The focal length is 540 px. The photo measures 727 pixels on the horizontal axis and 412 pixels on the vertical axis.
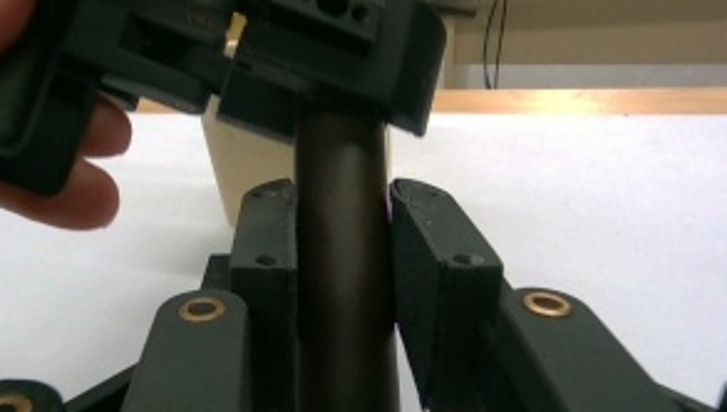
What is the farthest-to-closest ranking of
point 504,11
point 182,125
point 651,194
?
point 504,11 > point 182,125 > point 651,194

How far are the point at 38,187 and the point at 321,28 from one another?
2.66 inches

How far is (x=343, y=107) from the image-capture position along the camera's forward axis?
10.2cm

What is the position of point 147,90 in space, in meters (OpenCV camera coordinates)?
(-0.049, -0.026, 0.118)

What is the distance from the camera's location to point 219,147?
0.248 m

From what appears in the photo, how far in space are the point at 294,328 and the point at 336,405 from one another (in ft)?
0.051

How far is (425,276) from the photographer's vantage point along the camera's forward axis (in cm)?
8.3

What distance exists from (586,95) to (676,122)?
112 mm

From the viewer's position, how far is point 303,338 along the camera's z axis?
3.55 inches

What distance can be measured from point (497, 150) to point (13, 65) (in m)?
0.317

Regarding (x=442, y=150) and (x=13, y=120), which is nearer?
(x=13, y=120)

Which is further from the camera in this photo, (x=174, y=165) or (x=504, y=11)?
(x=504, y=11)

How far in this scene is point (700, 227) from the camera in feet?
0.914

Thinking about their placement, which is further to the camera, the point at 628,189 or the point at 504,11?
the point at 504,11

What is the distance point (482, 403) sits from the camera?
8.1cm

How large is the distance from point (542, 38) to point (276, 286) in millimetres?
1595

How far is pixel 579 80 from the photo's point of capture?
158.7 cm

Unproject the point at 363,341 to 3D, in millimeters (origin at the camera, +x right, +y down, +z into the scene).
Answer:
(0, 23, 89)

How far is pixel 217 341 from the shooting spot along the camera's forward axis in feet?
0.211

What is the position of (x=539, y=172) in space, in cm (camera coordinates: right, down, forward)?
(10.3, -1.9, 33.6)

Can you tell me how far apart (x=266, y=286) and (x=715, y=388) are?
189 millimetres

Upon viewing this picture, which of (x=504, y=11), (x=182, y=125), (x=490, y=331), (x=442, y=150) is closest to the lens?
(x=490, y=331)

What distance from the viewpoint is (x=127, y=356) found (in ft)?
0.736
